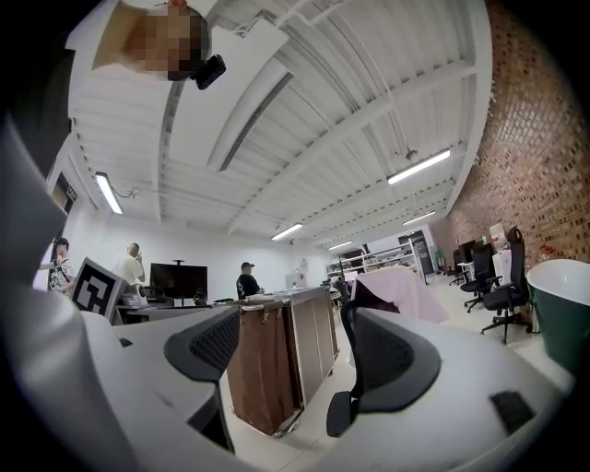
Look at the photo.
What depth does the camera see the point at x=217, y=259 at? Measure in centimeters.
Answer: about 348.6 cm
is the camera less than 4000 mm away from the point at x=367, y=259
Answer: no
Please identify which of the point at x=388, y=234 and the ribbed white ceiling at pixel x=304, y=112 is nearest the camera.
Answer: the ribbed white ceiling at pixel x=304, y=112
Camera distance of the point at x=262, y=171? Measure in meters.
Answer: about 2.128 m
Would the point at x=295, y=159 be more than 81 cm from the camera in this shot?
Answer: yes
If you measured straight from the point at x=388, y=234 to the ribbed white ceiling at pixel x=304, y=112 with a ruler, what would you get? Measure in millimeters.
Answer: about 5393 mm
